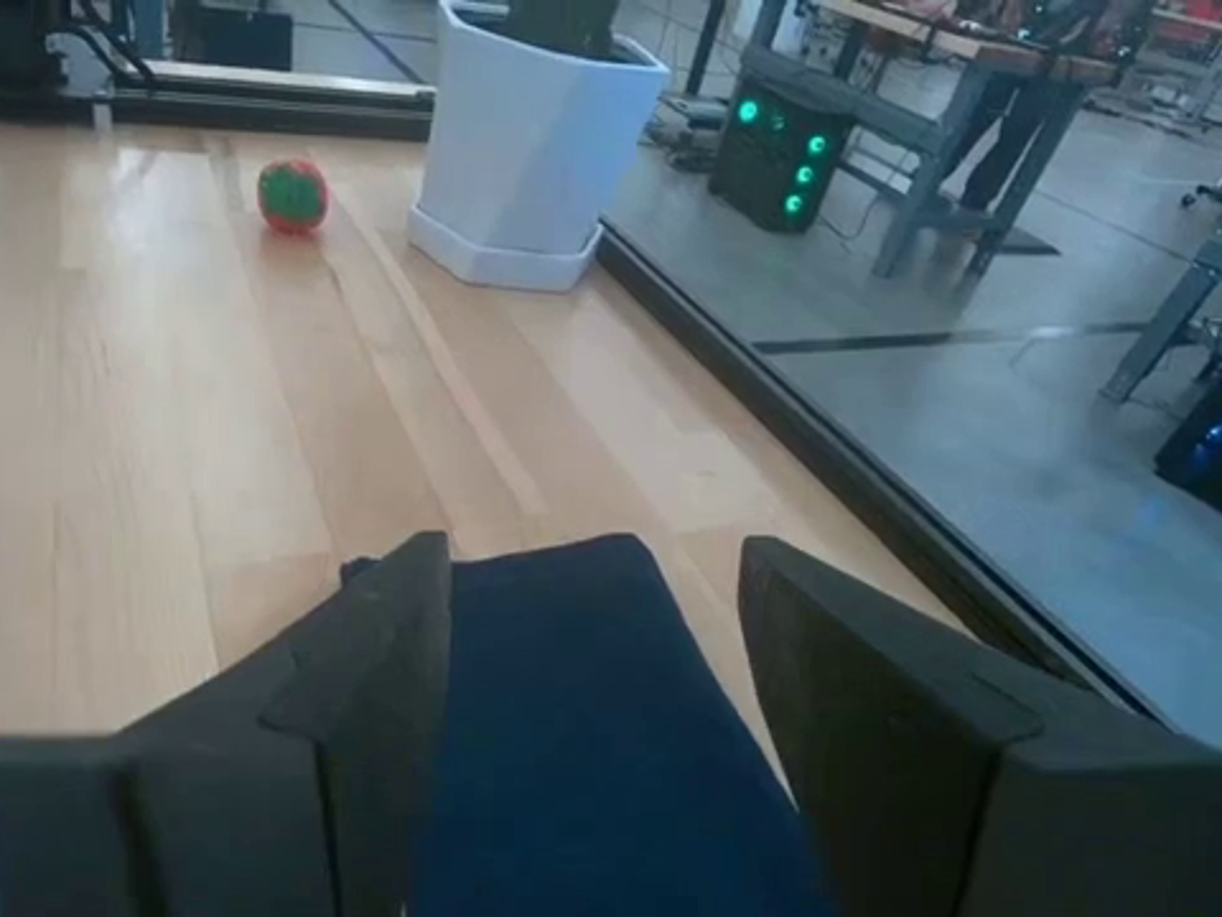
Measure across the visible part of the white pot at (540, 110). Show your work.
Actual size ≈ 13.7 cm
Edge pixels: (512, 286), (551, 53)
Apparent size = √((551 − 512)² + (286 − 53)²) = 236 px
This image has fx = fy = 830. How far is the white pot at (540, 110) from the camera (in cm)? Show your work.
Distance from the camera = focal length × actual size ÷ apparent size = 830 × 13.7 ÷ 236 = 48.2 cm
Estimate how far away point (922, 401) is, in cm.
229.5
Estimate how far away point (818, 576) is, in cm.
9.3
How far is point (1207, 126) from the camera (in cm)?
381.8
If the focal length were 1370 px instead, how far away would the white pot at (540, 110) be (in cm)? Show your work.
Distance from the camera = focal length × actual size ÷ apparent size = 1370 × 13.7 ÷ 236 = 79.5 cm
